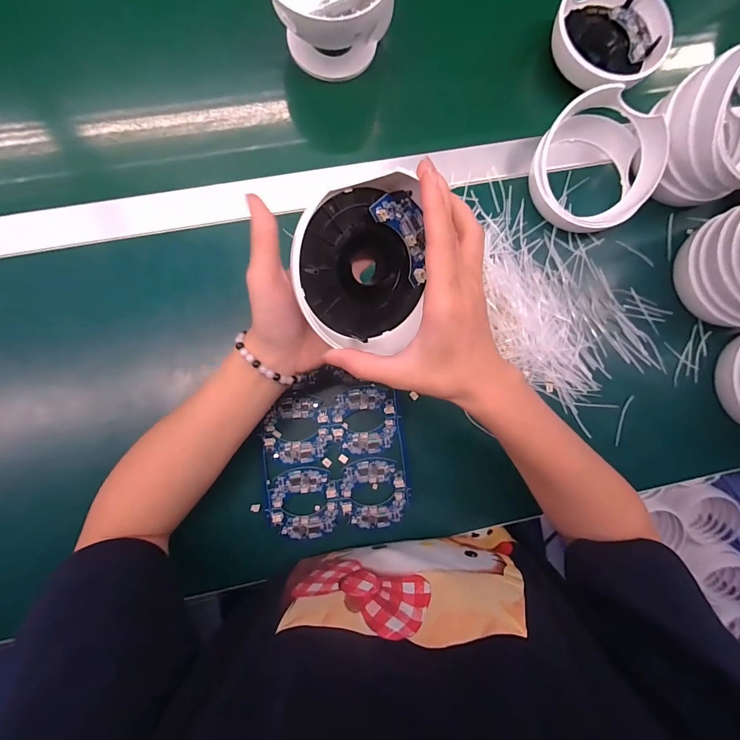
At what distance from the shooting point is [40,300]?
1.158 ft

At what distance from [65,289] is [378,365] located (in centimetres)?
33.7

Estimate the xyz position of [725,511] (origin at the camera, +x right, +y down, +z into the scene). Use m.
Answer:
(0.745, 0.297, 0.771)

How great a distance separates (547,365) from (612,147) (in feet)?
0.81

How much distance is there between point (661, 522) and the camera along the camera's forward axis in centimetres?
76.9

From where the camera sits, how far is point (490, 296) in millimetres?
370

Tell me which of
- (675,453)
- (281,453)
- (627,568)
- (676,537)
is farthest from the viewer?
(676,537)

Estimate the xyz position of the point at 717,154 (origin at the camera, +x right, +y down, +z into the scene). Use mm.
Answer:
(307, -191, 326)

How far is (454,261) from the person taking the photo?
210 mm

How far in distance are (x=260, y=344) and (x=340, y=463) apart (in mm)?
159

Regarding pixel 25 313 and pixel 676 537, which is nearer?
pixel 25 313

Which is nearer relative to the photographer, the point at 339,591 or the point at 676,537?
the point at 339,591

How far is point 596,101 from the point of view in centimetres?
34.8

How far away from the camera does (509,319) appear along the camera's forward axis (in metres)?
0.37

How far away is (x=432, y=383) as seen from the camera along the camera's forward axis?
0.23 metres

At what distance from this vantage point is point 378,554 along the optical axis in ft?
0.96

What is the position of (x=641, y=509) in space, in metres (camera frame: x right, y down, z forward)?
(0.213, 0.109, 0.289)

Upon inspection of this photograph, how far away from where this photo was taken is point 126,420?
336 mm

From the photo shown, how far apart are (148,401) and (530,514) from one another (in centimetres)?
37.8

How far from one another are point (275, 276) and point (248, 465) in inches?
7.72

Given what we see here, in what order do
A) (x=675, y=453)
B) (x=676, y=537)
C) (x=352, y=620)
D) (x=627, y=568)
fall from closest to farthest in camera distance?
1. (x=352, y=620)
2. (x=627, y=568)
3. (x=675, y=453)
4. (x=676, y=537)

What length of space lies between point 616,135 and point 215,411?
0.48 meters

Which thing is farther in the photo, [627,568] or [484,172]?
[484,172]
